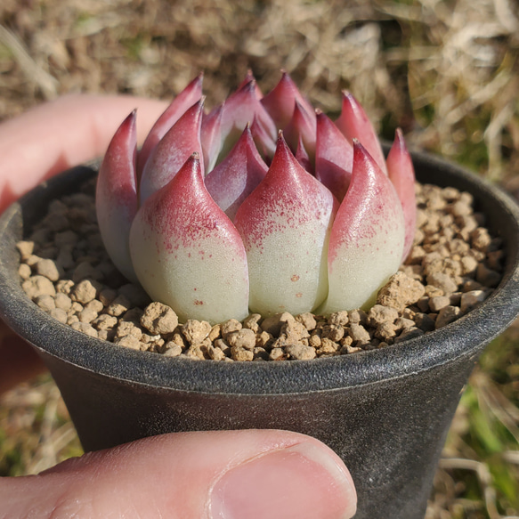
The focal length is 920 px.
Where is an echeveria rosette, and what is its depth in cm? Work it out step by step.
Pixel: (256, 206)
Edge pixels: (96, 200), (414, 208)
Apparent size = √((414 − 96)² + (208 − 200)²) = 318 px
Physical size ≈ 4.1 cm
Depth = focal length × physical size / apparent size = 920 × 4.1 / 318 = 11.9 cm
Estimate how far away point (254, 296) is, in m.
0.120
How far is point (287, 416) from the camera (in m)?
0.111
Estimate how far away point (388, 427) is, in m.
0.118
